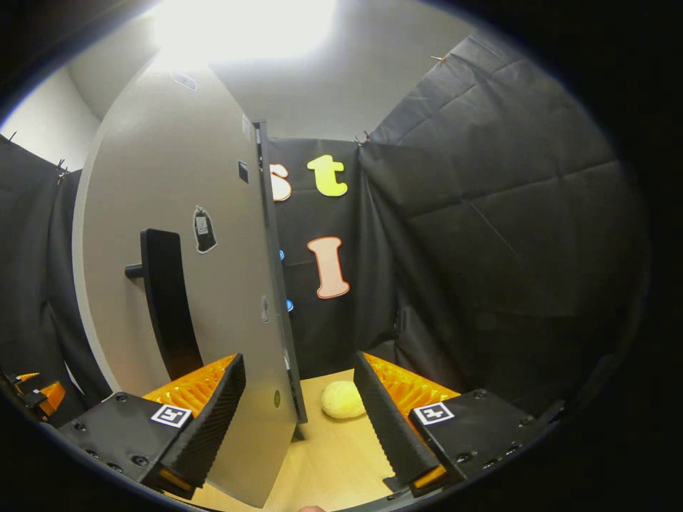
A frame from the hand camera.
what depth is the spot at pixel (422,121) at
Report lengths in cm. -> Estimated at 65 centimeters.
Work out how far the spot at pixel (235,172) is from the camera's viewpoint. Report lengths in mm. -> The spot at pixel (235,172) sits about 285 millimeters away.
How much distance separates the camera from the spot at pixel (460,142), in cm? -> Somewhere near 53 centimeters.
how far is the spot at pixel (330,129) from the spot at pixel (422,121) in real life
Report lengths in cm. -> Straight line: 68 centimeters.
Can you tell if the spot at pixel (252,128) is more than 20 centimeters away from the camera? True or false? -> True.
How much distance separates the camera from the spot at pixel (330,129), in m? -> Somewhere near 1.15 meters.
